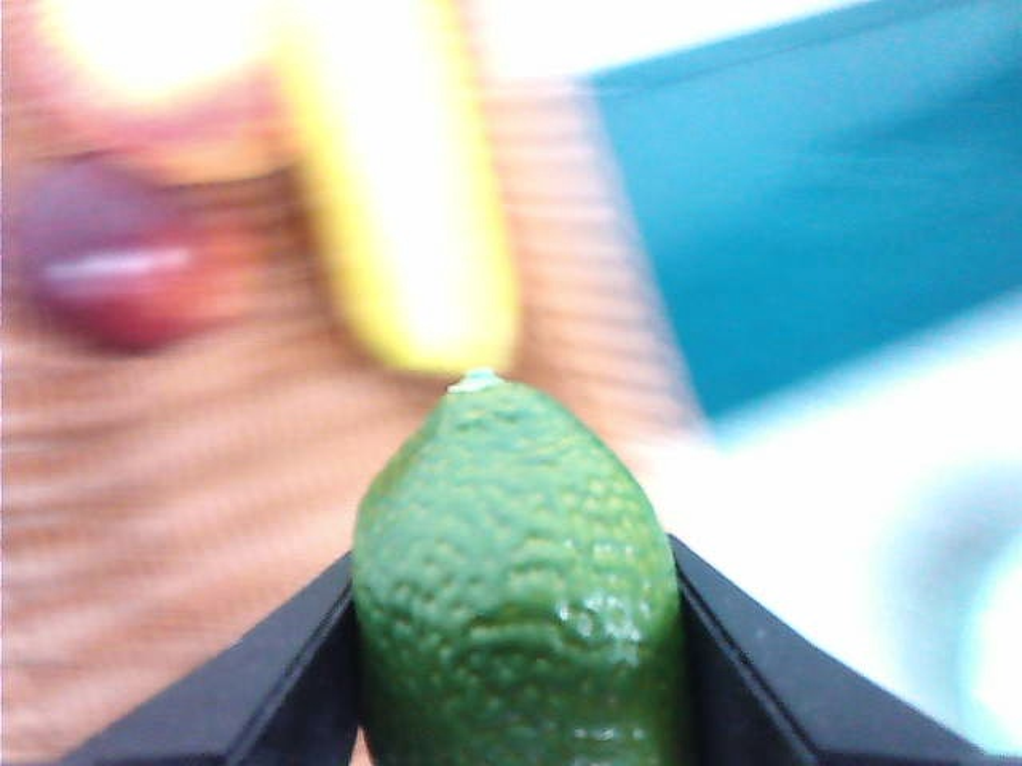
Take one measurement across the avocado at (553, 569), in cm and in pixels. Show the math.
True size ~ 4.3 cm
Edge pixels: (353, 569), (676, 569)
Apparent size = 676 - 353 = 323 px
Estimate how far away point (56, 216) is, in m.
0.209
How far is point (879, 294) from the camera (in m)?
0.309
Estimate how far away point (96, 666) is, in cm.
22.1
